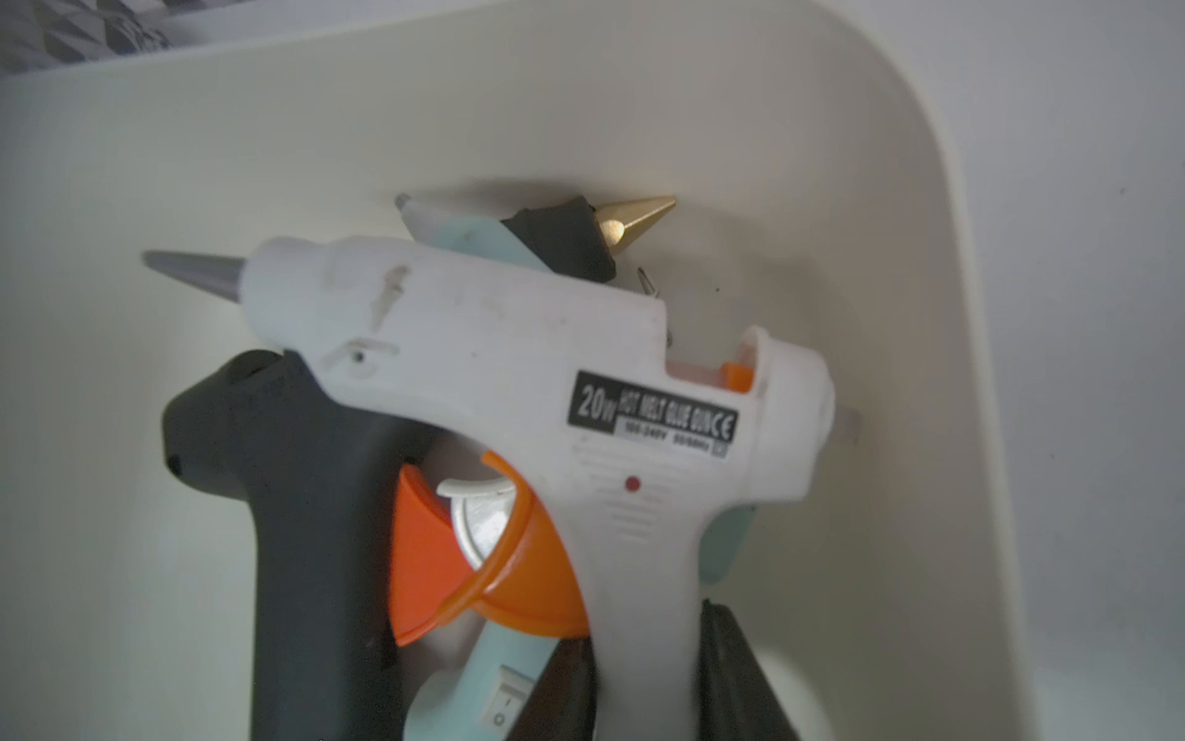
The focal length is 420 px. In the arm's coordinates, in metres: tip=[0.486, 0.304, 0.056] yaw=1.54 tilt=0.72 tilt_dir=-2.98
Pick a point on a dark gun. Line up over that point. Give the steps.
Dark gun: pixel (302, 514)
Spot straight below the gripper: (624, 619)
Error right in the picture ≈ -0.082 m
Error up in the picture ≈ 0.020 m
Picture right, in the arm's axes = (cos(yaw), sin(yaw)) = (cos(1.54), sin(1.54)) = (0.031, 1.000)
Picture up, in the arm's axes = (-sin(yaw), cos(yaw)) = (-1.000, 0.031)
Move = error right × picture right + error up × picture up = -0.082 × (0.031, 1.000) + 0.020 × (-1.000, 0.031) = (-0.023, -0.081) m
Goal = tip + move = (0.486, 0.304) + (-0.023, -0.081) = (0.463, 0.223) m
Distance to move = √((-0.023)² + (-0.081)²) = 0.084 m
Already lined up (within 0.02 m)? 0.084 ≥ 0.02, so no
